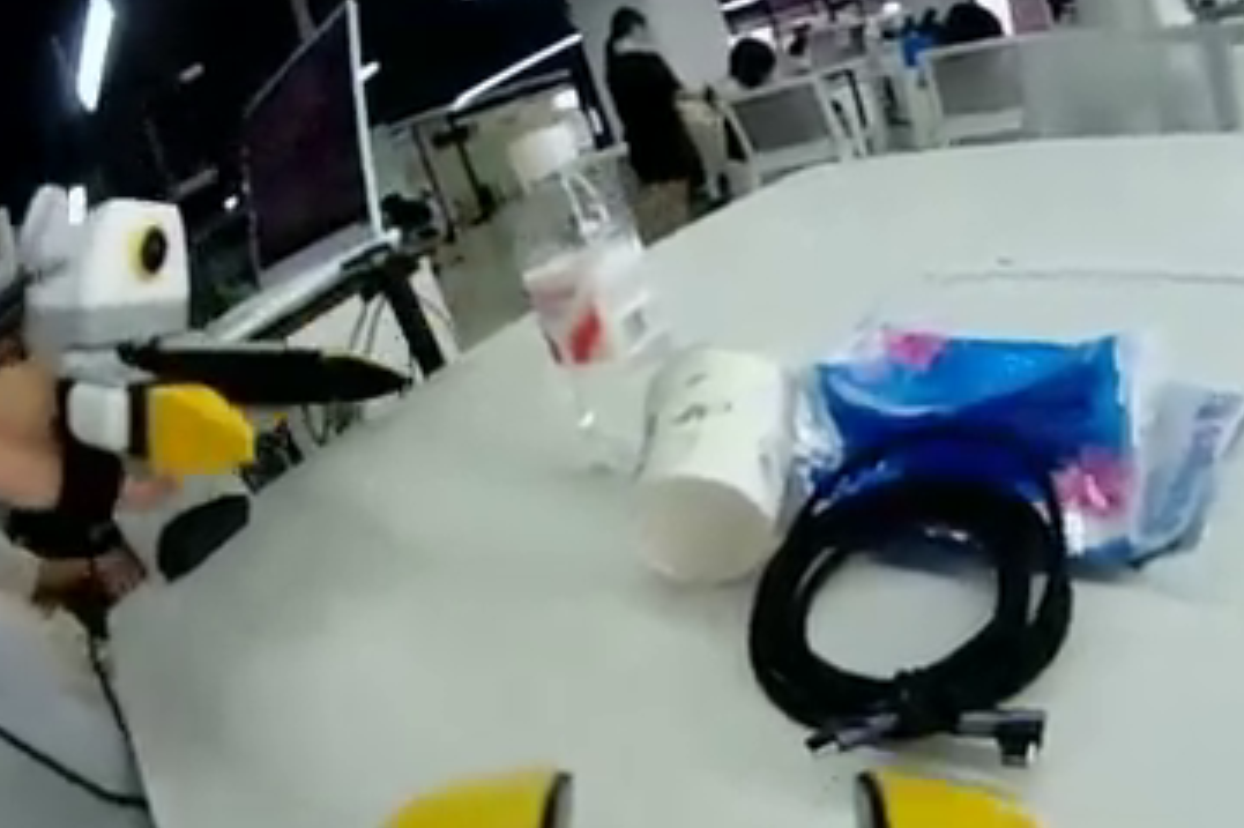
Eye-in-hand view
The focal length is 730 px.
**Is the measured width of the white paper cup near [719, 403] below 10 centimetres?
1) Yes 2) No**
1

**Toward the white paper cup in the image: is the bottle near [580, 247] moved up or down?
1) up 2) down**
2

